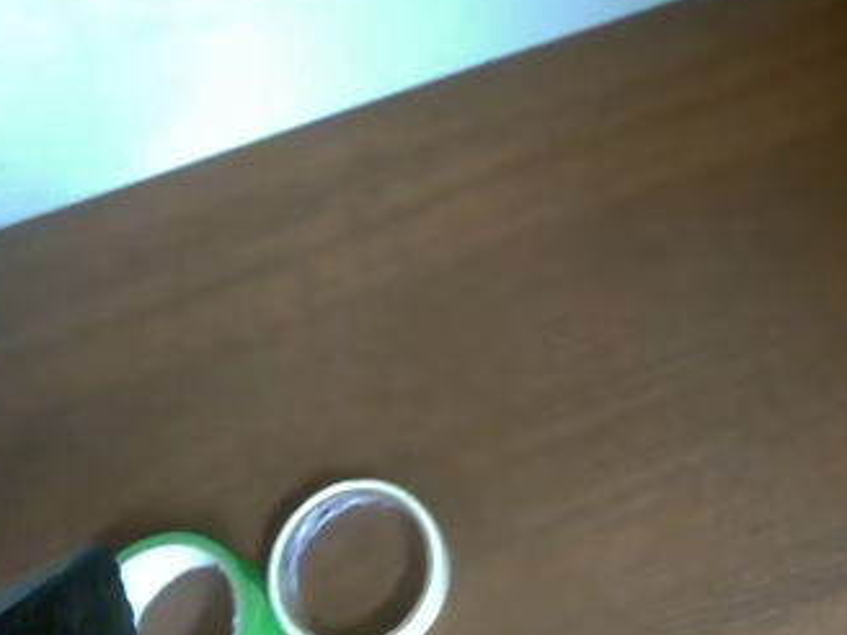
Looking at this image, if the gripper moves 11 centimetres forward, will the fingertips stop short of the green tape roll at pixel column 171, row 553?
yep
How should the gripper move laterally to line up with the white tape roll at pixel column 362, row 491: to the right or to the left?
left
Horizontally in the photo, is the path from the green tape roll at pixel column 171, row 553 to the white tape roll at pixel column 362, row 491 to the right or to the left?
right
